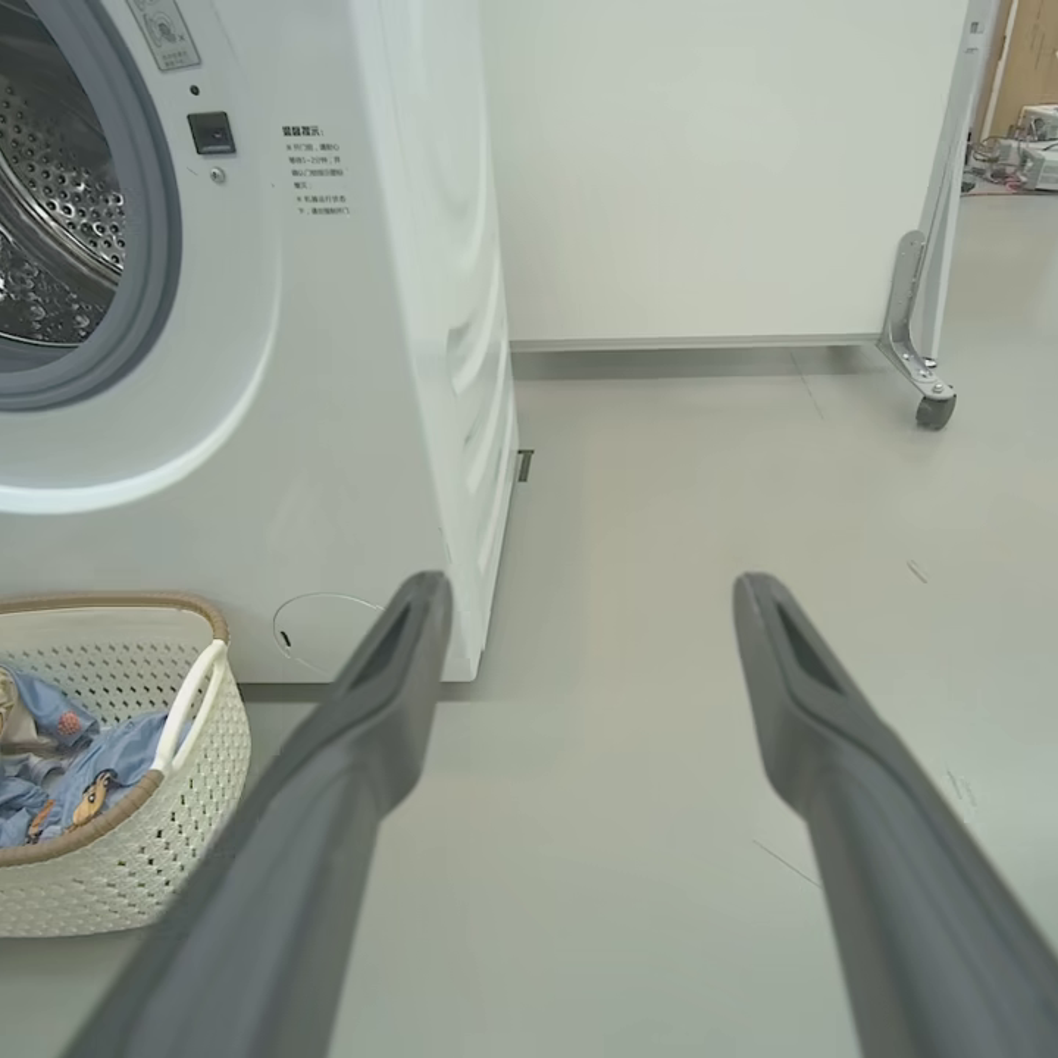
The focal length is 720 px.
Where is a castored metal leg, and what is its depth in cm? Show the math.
Location: (907, 276)
Edge pixels: (896, 261), (927, 429)
Size in the image = √((927 − 896)² + (429 − 261)²) = 171 px
Real size ≈ 24.6 cm
Distance = focal length × real size / size in the image = 720 × 24.6 / 171 = 103.6 cm
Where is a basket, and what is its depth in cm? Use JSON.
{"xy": [124, 648], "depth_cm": 57.8}
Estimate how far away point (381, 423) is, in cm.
46.8
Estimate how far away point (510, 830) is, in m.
0.546
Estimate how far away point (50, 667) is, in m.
0.584
